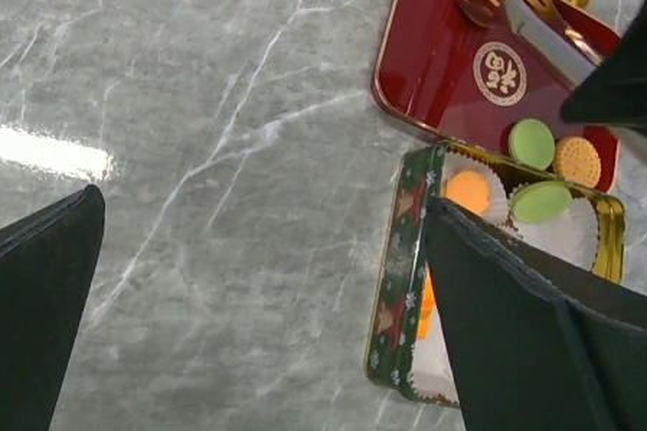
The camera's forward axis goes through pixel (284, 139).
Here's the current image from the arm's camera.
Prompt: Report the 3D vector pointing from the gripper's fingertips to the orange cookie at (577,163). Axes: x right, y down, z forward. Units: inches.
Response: (9.9, 0.1, 12.7)

